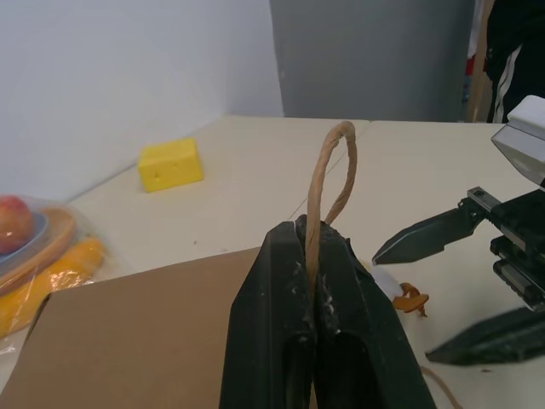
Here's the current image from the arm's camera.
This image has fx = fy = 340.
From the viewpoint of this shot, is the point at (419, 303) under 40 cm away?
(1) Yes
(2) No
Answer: (1)
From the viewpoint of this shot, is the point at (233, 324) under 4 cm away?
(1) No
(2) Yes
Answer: (1)
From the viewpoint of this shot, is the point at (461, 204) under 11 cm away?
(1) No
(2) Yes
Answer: (1)
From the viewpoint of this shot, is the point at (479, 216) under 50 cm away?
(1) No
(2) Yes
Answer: (2)
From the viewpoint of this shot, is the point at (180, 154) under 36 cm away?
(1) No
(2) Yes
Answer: (1)
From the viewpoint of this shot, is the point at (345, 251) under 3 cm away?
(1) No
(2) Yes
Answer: (1)
